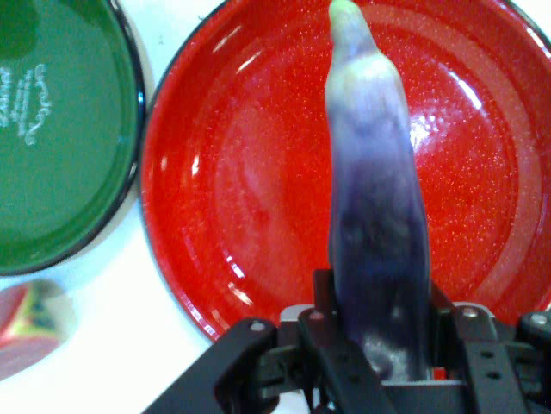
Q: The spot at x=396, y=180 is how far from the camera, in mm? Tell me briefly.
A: Seen from the camera, the spot at x=396, y=180 lies at a depth of 146 mm.
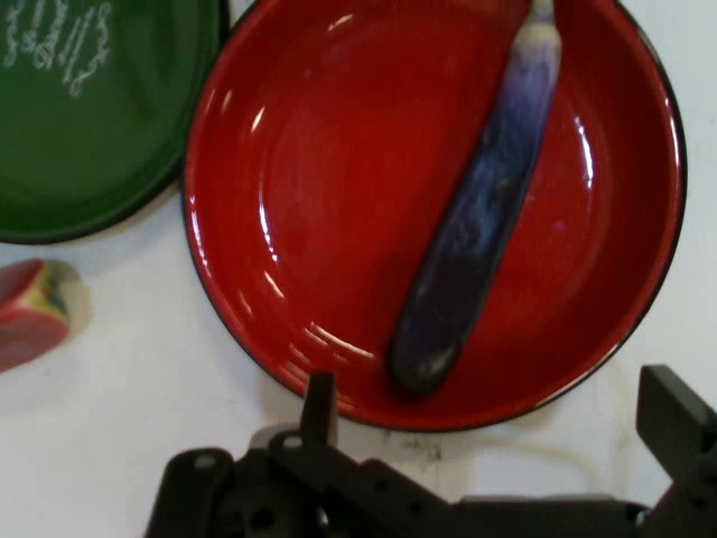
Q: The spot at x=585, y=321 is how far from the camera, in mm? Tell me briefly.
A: Seen from the camera, the spot at x=585, y=321 lies at a depth of 352 mm.
